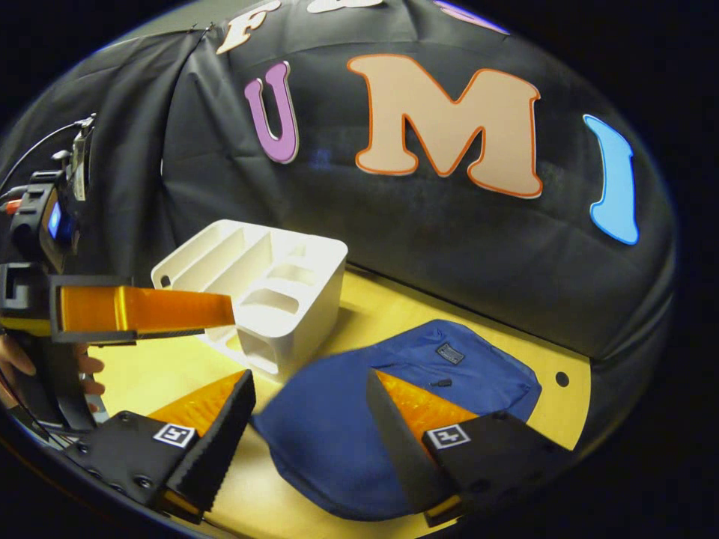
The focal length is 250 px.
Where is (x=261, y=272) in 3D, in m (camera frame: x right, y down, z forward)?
(-0.220, 0.008, 0.509)

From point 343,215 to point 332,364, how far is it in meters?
0.42

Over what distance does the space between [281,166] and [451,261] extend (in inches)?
20.39

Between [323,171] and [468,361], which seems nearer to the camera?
[468,361]

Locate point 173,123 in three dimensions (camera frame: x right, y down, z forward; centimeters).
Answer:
(-68.9, -67.9, 55.3)

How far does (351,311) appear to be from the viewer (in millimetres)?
556

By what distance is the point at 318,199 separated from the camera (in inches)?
23.86

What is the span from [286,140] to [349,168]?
185mm

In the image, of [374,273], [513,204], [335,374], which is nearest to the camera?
[335,374]

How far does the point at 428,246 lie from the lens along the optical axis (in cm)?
53.3

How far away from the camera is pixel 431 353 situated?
0.38 meters

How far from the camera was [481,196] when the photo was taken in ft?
1.32

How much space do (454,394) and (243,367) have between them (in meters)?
0.35

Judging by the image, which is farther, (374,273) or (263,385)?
(374,273)

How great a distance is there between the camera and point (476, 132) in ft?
1.06

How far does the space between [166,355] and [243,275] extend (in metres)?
0.25

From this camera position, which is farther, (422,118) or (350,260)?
(350,260)

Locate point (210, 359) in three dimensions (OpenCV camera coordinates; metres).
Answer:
(-0.260, 0.186, 0.339)

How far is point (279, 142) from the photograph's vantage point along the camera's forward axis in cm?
51.2

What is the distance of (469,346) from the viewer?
381mm

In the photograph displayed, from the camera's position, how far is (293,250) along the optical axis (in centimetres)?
43.1

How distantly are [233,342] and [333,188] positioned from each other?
0.46 m

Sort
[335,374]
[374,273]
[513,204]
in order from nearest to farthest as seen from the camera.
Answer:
[335,374] → [513,204] → [374,273]
